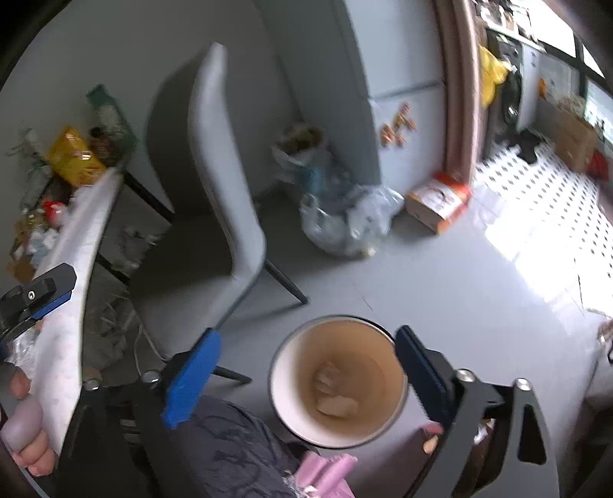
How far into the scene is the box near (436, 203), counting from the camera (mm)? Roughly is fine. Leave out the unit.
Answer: 853
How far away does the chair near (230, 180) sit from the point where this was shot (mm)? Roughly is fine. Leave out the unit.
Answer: 394
